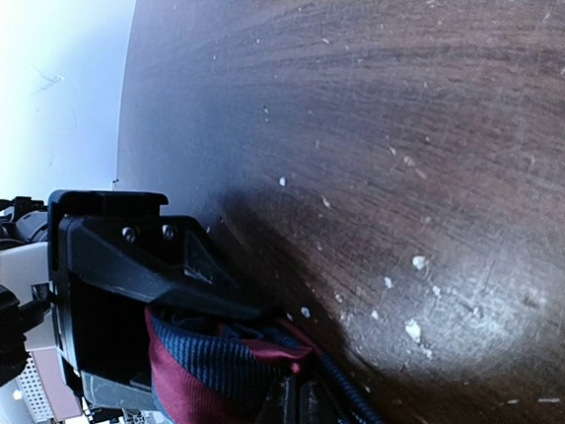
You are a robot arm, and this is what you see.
Prompt: Could you estimate how far the point at <165, 160> is from the camera?
Response: roughly 23.9 cm

Prompt: Of the point at <505, 276> and the point at <199, 107>, is the latter farther from the camera?
Response: yes

Prompt: How far is the point at <366, 36> from me, looking through this camera?
Response: roughly 7.3 cm

Prompt: Order the point at <130, 144> and the point at <364, 267> by distance to the camera: which is closest?
Response: the point at <364, 267>

